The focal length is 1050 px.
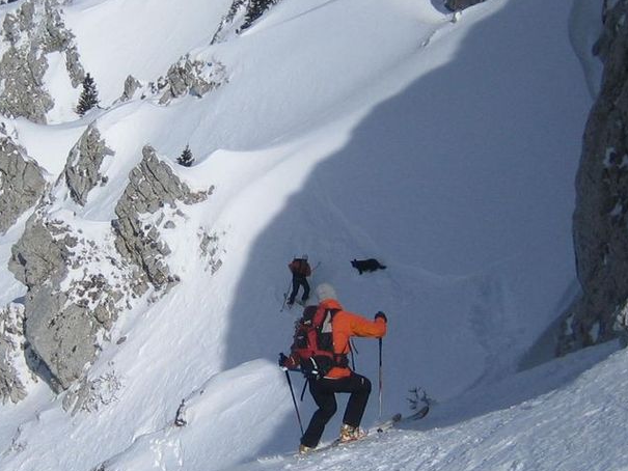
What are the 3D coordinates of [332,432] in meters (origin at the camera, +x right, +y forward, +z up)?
(0.26, 15.74, -2.92)

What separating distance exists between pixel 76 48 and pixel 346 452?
143 feet

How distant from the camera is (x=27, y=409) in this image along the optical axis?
1070 inches

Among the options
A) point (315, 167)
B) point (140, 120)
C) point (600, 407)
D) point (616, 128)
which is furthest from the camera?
point (140, 120)

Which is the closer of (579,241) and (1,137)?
(579,241)

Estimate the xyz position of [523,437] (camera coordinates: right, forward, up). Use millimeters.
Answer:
(1490, 7752, -1449)

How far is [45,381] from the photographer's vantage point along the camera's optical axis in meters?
27.4

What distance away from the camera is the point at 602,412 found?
7521mm

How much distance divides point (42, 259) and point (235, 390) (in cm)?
1098

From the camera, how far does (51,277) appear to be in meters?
27.7

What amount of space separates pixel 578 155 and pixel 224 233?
837 cm

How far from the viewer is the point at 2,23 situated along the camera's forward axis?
178 feet

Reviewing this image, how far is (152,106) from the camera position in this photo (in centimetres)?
3571

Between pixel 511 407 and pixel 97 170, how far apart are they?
85.6 feet

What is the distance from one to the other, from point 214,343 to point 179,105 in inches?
531

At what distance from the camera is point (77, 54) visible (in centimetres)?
5002

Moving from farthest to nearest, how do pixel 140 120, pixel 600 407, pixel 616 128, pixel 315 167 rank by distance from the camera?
pixel 140 120 → pixel 315 167 → pixel 616 128 → pixel 600 407

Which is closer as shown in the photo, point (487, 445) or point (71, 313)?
point (487, 445)

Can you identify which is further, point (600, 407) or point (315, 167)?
point (315, 167)

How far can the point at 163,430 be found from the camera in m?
18.7

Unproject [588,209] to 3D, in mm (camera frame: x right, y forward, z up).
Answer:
(4270, 17110, 414)

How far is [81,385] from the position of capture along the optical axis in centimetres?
2571

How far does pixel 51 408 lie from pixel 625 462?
2162cm
